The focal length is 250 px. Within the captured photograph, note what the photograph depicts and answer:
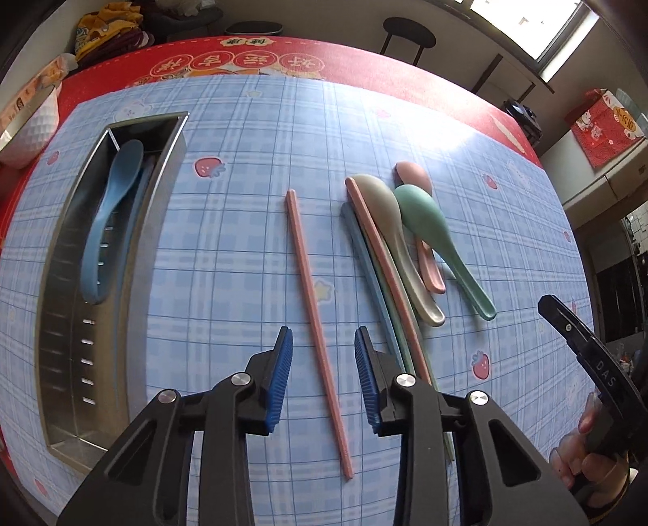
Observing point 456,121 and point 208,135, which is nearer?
point 208,135

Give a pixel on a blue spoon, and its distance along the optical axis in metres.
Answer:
(124, 173), 0.156 metres

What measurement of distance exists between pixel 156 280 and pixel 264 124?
0.182 m

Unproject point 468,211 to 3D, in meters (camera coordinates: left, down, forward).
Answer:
(-0.167, -0.066, 0.244)

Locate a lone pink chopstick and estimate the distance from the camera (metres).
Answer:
[314, 319], 0.163 metres

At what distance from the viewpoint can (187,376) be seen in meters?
0.137

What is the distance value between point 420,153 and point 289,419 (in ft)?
0.980

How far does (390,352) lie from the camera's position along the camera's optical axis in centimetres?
17.2

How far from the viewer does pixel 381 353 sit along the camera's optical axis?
3.77 inches

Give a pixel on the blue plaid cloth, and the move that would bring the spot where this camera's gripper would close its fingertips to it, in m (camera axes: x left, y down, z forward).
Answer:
[243,226], offset (0.059, -0.067, 0.050)

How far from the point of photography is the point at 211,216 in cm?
17.7

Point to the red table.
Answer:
(101, 85)

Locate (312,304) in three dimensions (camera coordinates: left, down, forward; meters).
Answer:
(0.006, 0.024, 0.167)

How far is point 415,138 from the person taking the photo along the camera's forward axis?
26.8 cm

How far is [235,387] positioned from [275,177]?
0.175 metres

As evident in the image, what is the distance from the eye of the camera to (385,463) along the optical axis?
141mm

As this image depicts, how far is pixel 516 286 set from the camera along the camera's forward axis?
22.7 cm

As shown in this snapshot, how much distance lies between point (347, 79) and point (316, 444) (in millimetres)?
430

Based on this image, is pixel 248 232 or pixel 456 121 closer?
pixel 248 232

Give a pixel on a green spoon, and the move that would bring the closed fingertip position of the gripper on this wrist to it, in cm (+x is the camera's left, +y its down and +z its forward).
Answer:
[435, 238], offset (-9.7, -6.0, 6.6)

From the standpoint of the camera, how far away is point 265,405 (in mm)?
69

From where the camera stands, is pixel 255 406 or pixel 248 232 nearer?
pixel 255 406

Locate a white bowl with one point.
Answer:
(34, 125)
